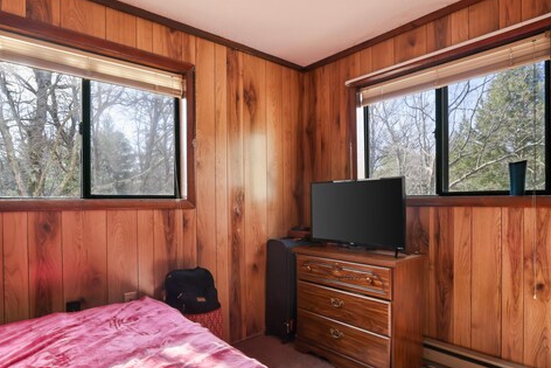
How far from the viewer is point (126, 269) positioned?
7.35 ft

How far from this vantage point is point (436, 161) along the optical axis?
255cm

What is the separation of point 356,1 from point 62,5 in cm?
187

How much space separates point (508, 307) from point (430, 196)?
86 cm

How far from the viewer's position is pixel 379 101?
2.84 m

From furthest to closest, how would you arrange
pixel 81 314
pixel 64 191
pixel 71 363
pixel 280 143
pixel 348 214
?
pixel 280 143 → pixel 348 214 → pixel 64 191 → pixel 81 314 → pixel 71 363

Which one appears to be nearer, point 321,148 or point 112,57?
point 112,57

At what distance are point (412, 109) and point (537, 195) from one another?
1079 mm

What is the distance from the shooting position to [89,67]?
7.25ft

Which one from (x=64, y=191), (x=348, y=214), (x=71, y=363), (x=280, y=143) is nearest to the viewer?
(x=71, y=363)

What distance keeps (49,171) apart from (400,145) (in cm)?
256

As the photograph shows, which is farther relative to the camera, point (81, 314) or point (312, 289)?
point (312, 289)

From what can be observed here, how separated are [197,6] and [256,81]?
854 mm

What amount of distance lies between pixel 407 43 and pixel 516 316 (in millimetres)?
2037

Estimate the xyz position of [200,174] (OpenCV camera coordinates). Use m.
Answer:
(-0.60, -0.07, 2.65)

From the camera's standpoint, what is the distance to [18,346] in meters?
1.37

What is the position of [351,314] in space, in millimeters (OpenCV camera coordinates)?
(530, 910, 2281)

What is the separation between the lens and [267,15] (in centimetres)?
251

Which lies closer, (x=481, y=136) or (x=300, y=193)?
(x=481, y=136)

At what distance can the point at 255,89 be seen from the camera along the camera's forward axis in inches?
121

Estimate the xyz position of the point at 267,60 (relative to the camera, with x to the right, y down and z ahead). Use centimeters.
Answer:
(-7, -114, 318)

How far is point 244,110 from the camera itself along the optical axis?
9.81 feet

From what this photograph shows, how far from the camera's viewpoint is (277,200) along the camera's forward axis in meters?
3.19
